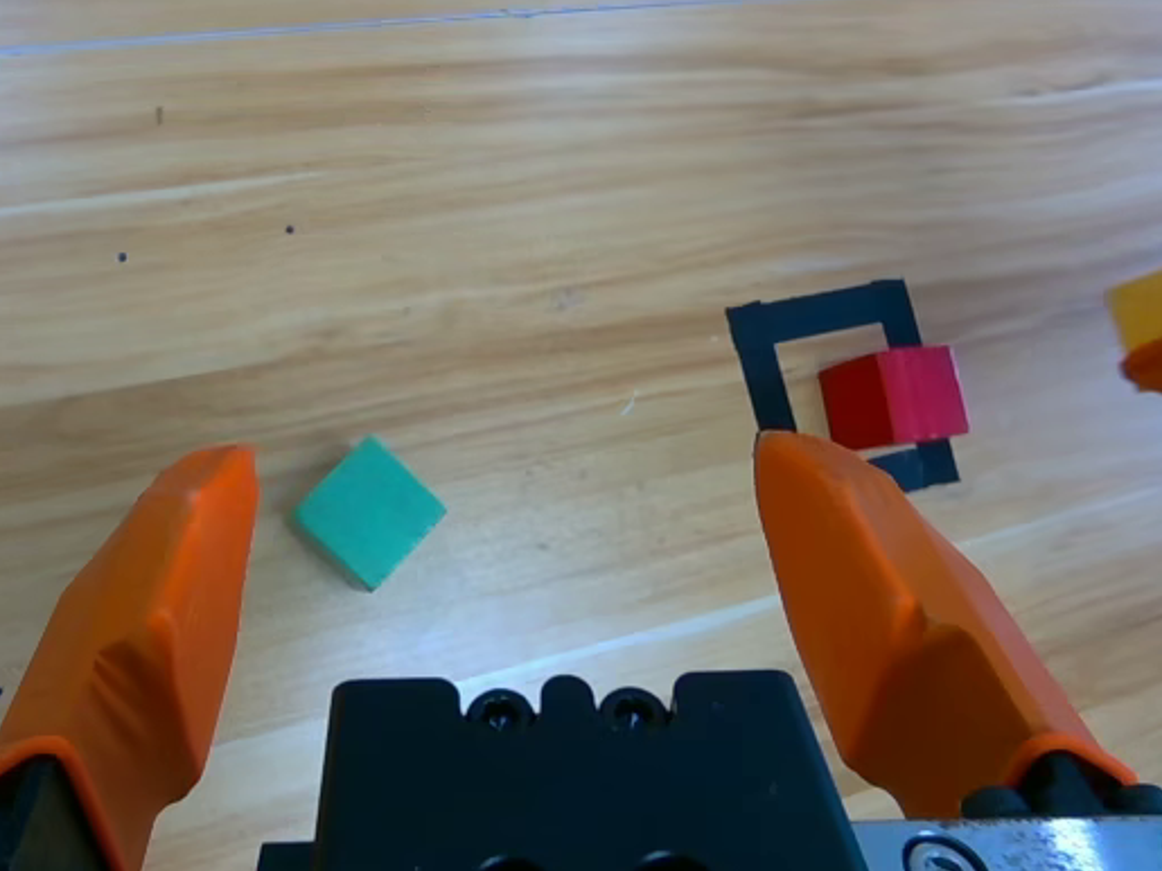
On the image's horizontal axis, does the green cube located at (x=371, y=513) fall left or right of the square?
left
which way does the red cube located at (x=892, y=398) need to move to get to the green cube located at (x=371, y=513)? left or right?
left
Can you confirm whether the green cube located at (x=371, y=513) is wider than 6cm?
No.
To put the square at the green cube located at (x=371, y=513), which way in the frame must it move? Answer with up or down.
down
